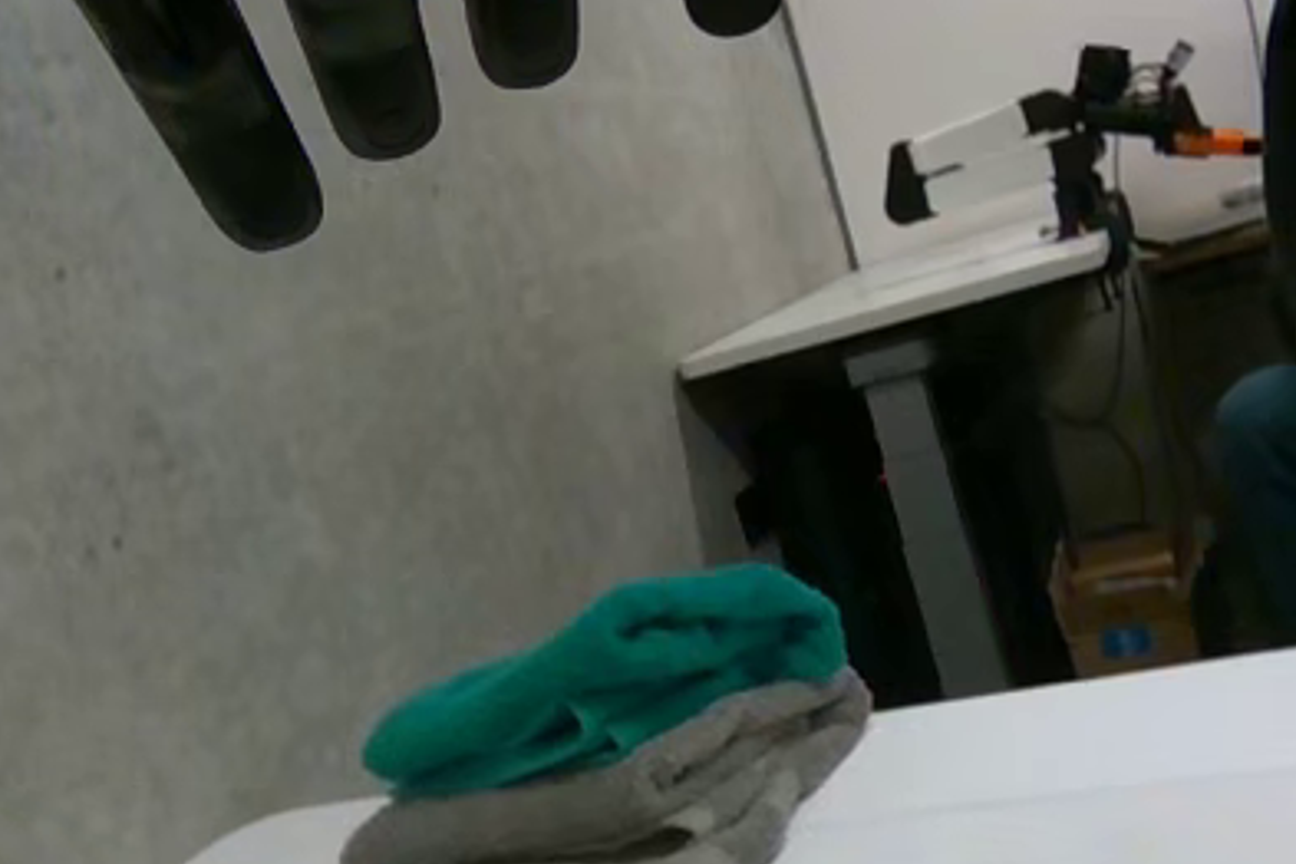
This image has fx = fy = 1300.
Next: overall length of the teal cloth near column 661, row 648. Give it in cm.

25

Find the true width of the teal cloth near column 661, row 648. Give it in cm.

6

